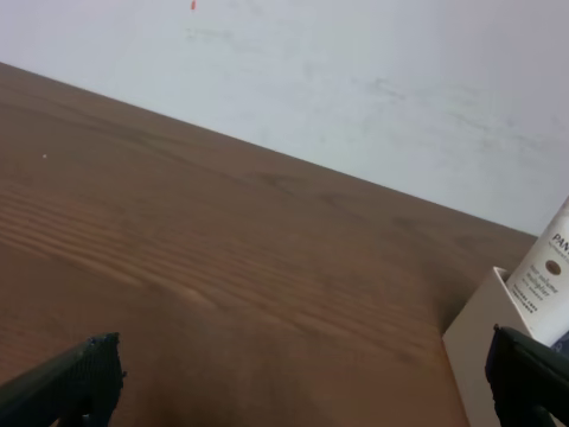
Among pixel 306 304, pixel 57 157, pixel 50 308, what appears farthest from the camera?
pixel 57 157

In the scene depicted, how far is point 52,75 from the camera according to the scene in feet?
1.99

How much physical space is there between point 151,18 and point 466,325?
55.1 centimetres

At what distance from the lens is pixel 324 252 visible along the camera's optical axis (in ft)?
1.41

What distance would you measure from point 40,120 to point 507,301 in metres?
0.55

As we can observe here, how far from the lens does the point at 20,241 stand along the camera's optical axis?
0.32 m

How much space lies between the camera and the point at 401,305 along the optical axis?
1.275 feet

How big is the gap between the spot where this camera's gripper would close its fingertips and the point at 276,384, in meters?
0.20

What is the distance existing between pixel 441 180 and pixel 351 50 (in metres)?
0.25

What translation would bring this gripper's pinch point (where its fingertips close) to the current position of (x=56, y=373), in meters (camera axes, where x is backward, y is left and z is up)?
(0.022, 0.045, 0.004)

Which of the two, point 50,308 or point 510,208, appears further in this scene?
point 510,208

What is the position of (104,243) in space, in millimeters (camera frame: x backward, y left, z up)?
(-347, 160, -27)

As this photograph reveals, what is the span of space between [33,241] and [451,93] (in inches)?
20.97

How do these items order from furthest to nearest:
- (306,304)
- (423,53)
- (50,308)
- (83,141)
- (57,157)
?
(423,53), (83,141), (57,157), (306,304), (50,308)

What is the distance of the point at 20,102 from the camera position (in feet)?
1.70

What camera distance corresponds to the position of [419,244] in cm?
50.1

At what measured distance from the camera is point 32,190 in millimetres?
379

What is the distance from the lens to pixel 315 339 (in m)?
0.32

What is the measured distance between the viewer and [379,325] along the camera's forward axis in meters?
0.36

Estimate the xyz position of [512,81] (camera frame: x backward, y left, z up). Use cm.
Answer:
(-52.0, -31.7, 18.4)

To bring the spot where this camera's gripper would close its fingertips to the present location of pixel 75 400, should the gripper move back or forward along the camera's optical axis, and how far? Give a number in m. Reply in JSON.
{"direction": "back", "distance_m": 0.017}

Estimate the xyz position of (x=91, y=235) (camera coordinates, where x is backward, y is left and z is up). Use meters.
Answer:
(-0.351, 0.173, -0.020)

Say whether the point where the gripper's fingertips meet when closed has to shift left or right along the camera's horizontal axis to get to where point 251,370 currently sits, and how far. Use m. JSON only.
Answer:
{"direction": "left", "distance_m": 0.026}

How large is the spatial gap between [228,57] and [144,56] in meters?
0.13

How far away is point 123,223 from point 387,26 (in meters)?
0.41

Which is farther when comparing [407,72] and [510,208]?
[510,208]

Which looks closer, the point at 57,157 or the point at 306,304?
the point at 306,304
